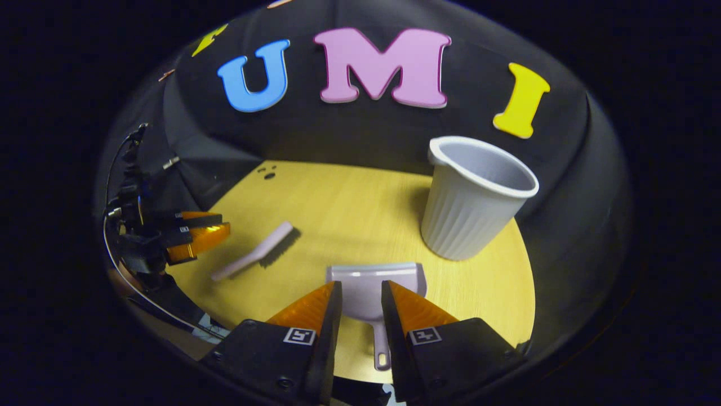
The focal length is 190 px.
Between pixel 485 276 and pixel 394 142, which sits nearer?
pixel 485 276

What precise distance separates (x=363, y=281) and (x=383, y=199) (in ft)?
0.94

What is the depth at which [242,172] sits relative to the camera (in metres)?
0.68

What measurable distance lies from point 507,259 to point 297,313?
0.51 m

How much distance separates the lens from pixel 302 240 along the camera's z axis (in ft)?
1.41

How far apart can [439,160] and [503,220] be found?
156 millimetres

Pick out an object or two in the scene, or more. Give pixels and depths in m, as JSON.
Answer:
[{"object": "broom", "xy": [256, 256], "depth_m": 0.334}, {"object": "white ribbed bin", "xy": [470, 203], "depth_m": 0.235}, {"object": "lilac dustpan", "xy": [373, 275], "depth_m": 0.339}]

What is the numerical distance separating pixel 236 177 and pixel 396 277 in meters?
0.81

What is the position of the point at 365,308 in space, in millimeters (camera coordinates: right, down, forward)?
(7, 218, 292)

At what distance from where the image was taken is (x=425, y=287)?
0.29 m

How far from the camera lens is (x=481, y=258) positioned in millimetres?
361

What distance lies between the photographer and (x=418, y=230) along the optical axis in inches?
17.58

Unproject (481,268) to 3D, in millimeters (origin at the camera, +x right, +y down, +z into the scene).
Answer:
(290, 167, 340)

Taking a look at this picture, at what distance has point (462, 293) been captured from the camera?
0.30m

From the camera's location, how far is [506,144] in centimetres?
36.6

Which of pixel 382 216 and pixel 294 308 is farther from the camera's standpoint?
pixel 382 216

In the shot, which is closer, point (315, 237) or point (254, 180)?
point (315, 237)

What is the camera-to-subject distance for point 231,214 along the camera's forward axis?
0.51m
